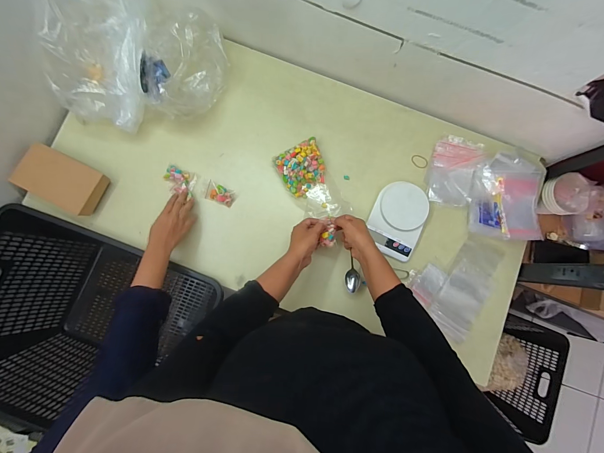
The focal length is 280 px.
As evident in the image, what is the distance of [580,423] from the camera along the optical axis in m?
1.43

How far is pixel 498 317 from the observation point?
0.69 m

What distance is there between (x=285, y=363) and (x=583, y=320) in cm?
165.0

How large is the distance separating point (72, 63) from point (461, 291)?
3.485 ft

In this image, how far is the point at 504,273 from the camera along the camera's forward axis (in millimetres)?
708

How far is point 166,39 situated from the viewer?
0.64m

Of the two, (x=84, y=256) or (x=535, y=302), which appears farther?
(x=535, y=302)

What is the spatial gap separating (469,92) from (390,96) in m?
0.18

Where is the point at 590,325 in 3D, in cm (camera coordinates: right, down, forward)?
(128.9, 44.3, 126.9)

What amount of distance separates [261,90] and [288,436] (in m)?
0.76

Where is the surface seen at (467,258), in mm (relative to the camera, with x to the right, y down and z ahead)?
(417, 81, 714)

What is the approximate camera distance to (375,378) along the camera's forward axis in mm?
296

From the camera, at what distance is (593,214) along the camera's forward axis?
72.7 centimetres

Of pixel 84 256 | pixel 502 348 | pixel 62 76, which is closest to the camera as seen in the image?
pixel 62 76

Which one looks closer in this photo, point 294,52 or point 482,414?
point 482,414

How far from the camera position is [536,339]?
1199 millimetres

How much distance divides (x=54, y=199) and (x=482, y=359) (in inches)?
44.44

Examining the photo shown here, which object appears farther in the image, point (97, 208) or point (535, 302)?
point (535, 302)

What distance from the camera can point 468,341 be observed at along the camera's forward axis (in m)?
0.68

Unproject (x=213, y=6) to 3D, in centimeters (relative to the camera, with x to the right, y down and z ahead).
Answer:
(-20.5, -50.7, 65.5)

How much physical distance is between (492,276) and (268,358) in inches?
25.31

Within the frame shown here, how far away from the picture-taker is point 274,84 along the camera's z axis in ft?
2.48

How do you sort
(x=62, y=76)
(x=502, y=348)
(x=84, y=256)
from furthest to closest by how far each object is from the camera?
1. (x=502, y=348)
2. (x=84, y=256)
3. (x=62, y=76)
